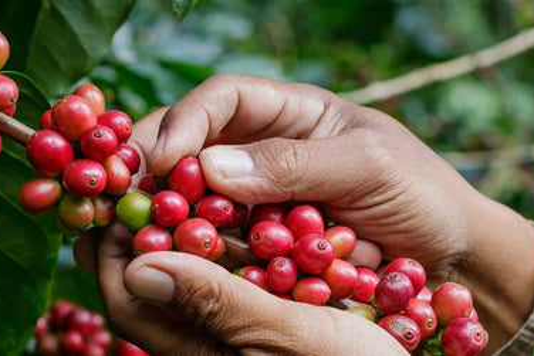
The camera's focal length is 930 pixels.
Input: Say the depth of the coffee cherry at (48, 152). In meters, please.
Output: 0.275
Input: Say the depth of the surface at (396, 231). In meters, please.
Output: 0.349
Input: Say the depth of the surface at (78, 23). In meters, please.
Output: 0.343
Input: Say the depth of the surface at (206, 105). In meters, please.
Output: 0.345
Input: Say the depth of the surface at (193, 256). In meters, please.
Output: 0.283
